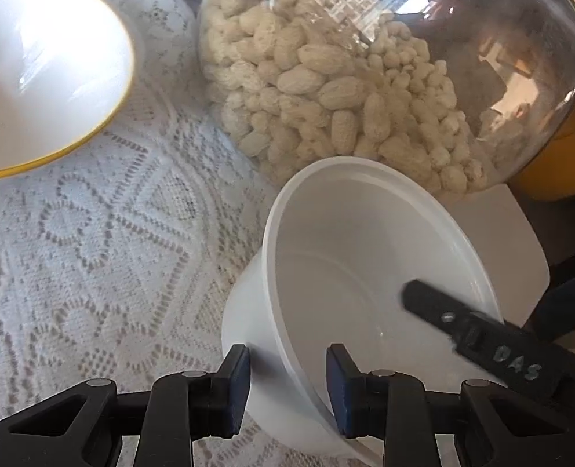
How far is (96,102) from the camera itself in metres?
0.17

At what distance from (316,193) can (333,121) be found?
60mm

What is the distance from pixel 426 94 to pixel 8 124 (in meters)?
0.24

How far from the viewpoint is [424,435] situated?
7.2 centimetres

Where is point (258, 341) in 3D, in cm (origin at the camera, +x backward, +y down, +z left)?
(-13.4, 3.4, 0.9)

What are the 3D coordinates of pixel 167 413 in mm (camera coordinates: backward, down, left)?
(-79, 36, 24)

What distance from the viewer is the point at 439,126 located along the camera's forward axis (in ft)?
0.79

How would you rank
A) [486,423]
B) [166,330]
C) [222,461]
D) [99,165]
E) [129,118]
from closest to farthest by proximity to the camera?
1. [486,423]
2. [222,461]
3. [166,330]
4. [99,165]
5. [129,118]

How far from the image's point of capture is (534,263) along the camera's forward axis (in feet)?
1.96

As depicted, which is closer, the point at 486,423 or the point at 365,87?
the point at 486,423

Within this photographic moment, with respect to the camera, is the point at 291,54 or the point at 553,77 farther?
the point at 553,77

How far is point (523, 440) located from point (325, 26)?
0.22 meters

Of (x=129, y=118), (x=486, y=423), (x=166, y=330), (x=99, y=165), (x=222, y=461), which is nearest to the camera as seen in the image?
(x=486, y=423)

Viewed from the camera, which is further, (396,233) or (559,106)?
(559,106)

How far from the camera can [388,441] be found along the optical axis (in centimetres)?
7.1

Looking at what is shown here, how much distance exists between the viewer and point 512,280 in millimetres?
501

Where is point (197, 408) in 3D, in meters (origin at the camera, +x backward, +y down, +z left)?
(-0.092, 0.040, 0.021)

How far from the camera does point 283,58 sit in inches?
8.35

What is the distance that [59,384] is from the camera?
15.4 cm

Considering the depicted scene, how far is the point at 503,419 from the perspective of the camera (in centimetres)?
7.9

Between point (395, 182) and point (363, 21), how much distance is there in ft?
0.35

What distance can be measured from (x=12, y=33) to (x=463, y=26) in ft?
0.85

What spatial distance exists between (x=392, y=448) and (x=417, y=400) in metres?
0.02
